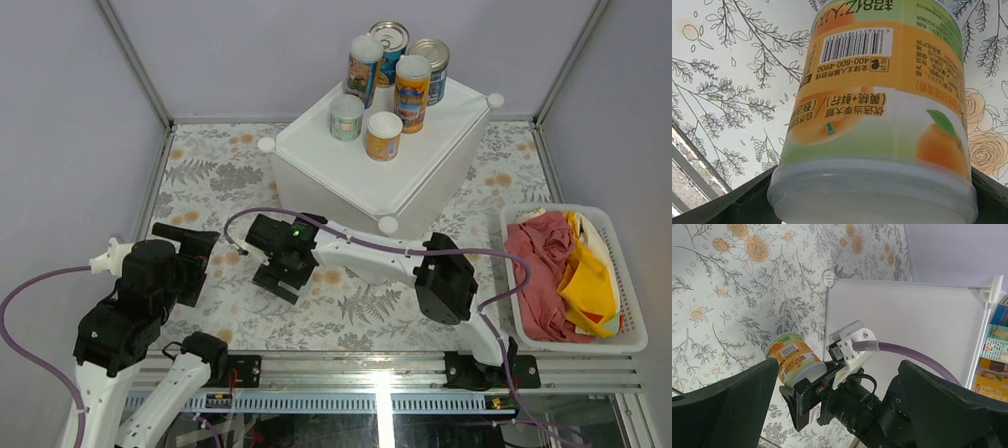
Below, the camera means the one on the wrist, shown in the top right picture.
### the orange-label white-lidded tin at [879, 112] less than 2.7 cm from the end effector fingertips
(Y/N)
N

